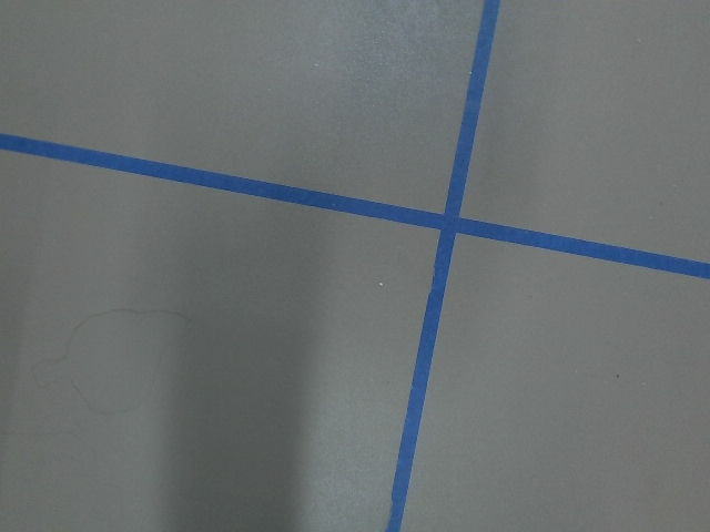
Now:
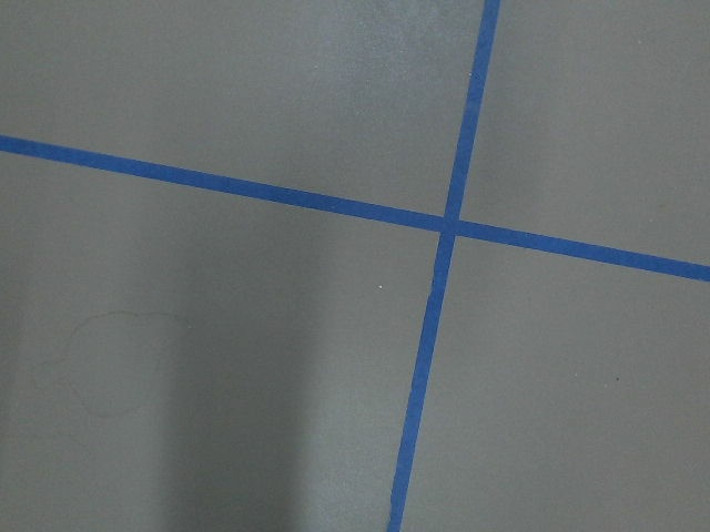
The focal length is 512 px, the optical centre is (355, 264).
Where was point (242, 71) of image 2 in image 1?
[243, 69]
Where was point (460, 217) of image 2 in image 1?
[461, 215]
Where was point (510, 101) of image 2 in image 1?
[511, 99]
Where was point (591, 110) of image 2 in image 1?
[591, 108]
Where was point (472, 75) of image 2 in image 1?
[472, 74]
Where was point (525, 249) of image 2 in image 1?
[525, 247]
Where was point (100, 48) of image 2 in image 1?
[101, 46]
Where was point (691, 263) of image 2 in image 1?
[691, 260]
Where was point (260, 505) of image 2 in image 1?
[261, 503]
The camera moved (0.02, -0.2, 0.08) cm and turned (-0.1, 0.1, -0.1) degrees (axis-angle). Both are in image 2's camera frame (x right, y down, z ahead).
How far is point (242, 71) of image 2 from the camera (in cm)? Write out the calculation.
In image 1: (243, 69)
Lens distortion: small
With the camera's turn undone = (243, 69) rotated by (0.1, -0.1, 0.1) degrees = (242, 68)
Disparity in y = 68 - 71 = -3 px, too small to triangulate
Estimated depth ≈ 33.7 cm
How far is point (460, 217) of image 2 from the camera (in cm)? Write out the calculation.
In image 1: (461, 215)
Lens distortion: small
With the camera's turn undone = (461, 215) rotated by (0.1, -0.1, 0.1) degrees = (460, 214)
Disparity in y = 214 - 217 = -3 px, too small to triangulate
Estimated depth ≈ 33.8 cm
